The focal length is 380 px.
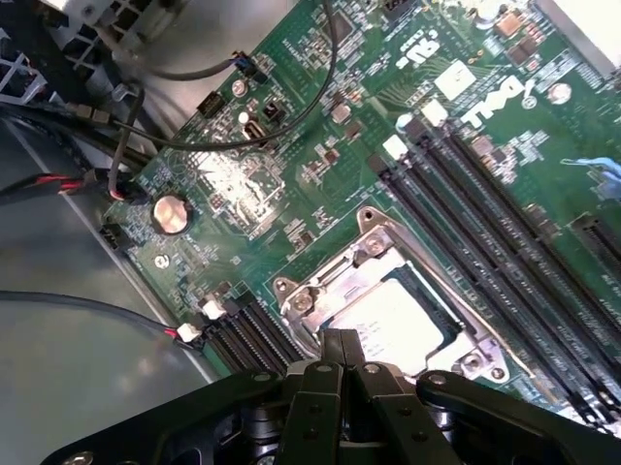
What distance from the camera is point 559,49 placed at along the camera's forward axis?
0.153 m

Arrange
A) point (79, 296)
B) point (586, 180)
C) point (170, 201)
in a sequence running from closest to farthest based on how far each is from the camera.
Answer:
1. point (586, 180)
2. point (79, 296)
3. point (170, 201)

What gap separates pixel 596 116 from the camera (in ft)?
0.501

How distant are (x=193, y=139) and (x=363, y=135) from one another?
0.087 meters

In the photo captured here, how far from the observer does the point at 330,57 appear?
0.174 m

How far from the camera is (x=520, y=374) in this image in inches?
6.79

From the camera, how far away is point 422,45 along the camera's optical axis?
0.540 feet

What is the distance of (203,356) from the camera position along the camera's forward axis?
0.689ft

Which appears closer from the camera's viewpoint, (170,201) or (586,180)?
(586,180)

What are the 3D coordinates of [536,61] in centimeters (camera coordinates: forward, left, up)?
(15.5, -9.3, 7.2)

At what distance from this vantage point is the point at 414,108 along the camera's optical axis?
16.9 cm

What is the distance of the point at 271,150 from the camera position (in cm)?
18.7

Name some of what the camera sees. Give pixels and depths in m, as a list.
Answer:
- coin battery (171,212): 0.200 m
- cpu (406,320): 0.175 m
- green motherboard (320,126): 0.180 m

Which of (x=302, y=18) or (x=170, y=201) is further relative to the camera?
(x=170, y=201)

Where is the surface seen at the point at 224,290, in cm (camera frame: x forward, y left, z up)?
(20.2, 4.5, -2.8)

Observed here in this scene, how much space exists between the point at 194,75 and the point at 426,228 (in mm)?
143

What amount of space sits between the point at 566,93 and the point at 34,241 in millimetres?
240

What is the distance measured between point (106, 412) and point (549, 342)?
7.43 inches
